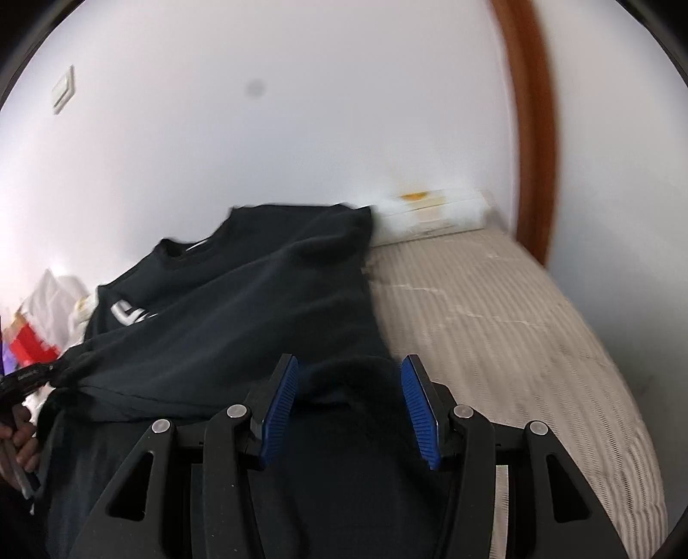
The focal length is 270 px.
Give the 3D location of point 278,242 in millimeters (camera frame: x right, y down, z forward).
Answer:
(-94, -69, 343)

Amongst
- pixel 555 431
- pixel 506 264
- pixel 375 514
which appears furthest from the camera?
pixel 506 264

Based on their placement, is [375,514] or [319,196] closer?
[375,514]

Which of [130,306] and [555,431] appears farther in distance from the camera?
[130,306]

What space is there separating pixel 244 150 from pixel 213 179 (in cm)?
6.9

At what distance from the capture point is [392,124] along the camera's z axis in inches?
12.46

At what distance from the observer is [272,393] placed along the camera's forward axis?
81mm

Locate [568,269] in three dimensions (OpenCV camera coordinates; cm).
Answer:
(35.1, -4.0, 31.7)

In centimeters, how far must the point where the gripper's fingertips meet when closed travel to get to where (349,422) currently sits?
5.4

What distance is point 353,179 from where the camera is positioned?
36.5cm

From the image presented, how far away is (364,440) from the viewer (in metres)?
0.15

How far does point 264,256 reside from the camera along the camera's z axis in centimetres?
33.6

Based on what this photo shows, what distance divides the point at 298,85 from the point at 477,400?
416 millimetres

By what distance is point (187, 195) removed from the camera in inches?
14.03

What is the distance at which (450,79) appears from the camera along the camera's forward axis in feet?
0.88

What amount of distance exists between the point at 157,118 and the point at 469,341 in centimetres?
52.9

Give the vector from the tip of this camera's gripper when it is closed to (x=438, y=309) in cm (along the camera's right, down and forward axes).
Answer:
(8.8, -2.2, 12.5)

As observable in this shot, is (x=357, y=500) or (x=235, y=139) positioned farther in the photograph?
(x=235, y=139)

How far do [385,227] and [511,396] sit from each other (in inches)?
10.21

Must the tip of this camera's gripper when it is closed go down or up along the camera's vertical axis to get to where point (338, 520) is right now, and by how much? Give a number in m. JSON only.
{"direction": "down", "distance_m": 0.087}

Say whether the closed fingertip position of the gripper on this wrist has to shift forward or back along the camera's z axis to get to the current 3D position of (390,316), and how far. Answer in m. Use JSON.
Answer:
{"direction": "forward", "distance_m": 0.130}

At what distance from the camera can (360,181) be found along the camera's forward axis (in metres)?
0.37

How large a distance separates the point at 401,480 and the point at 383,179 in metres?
0.37

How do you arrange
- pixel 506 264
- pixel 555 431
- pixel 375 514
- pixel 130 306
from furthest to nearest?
pixel 130 306, pixel 506 264, pixel 555 431, pixel 375 514

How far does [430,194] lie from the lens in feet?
1.19

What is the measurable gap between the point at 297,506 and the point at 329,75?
0.45 meters

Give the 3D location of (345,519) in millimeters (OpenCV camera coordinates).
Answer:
(-2, 123, 107)
